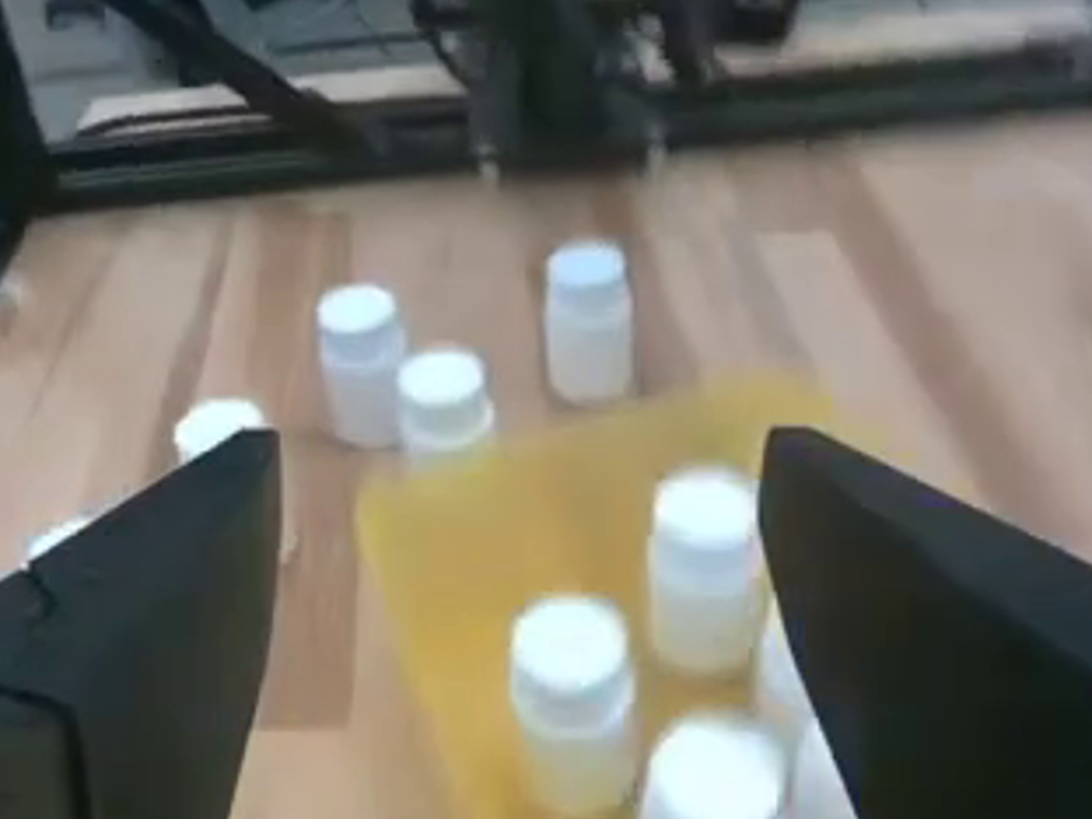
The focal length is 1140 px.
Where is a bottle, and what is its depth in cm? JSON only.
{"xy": [572, 684], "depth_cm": 33.9}
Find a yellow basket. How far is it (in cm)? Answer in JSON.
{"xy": [509, 526], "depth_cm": 43.4}
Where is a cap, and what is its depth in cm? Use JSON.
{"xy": [589, 285], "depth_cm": 51.2}
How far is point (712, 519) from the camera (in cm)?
38.3
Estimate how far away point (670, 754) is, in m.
0.316
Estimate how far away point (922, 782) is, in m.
0.078
